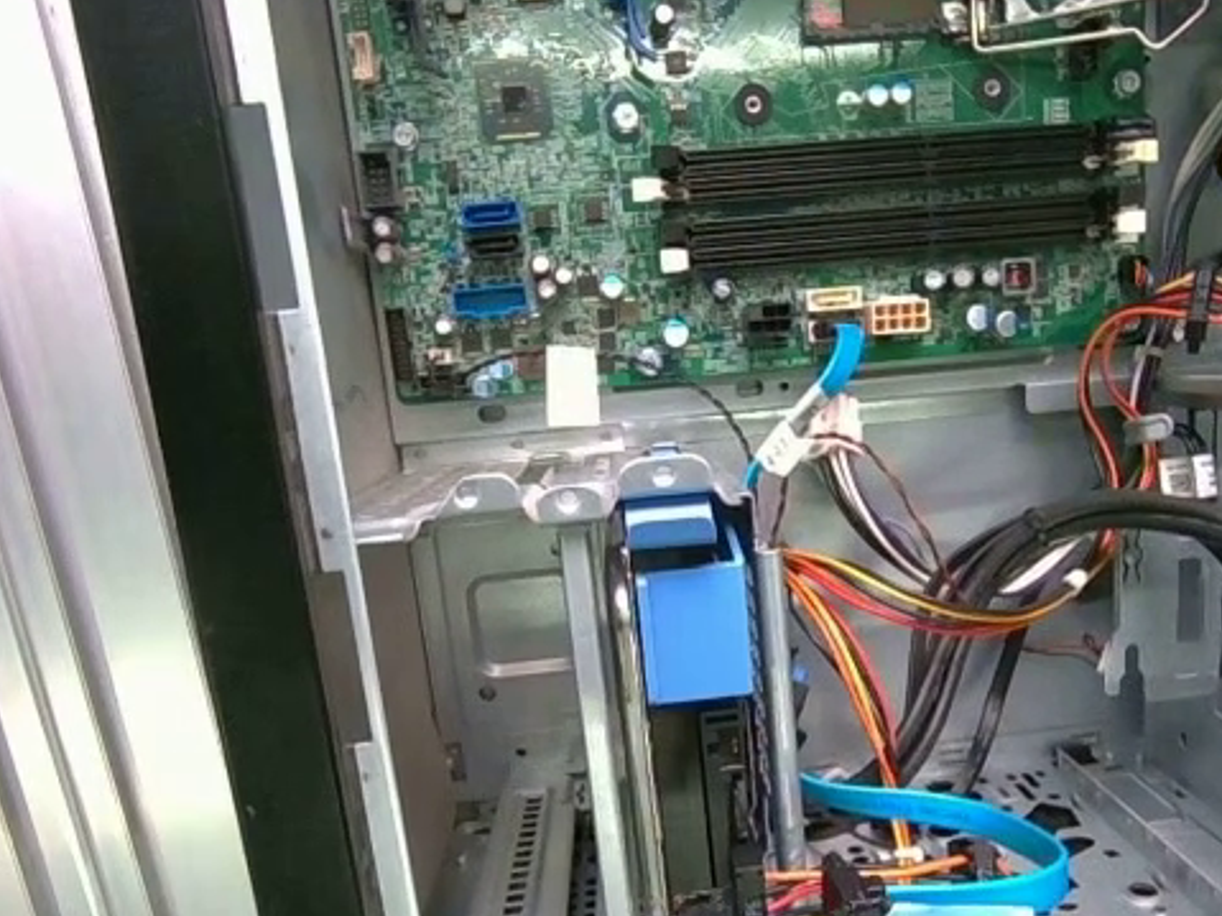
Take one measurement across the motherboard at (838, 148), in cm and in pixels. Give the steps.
Real span ≈ 24.2 cm
Edges: (361, 181), (1151, 128)
Span in the image = sqrt((1151 - 361)^2 + (181 - 128)^2) = 792 px
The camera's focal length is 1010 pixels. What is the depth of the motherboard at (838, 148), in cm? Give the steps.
Distance = focal length * real span / span in the image = 1010 * 24.2 / 792 = 30.9 cm
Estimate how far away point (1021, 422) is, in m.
0.350
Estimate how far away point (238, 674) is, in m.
0.173
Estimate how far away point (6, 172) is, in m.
0.312
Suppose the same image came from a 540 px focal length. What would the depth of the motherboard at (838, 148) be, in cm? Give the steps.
Distance = focal length * real span / span in the image = 540 * 24.2 / 792 = 16.5 cm
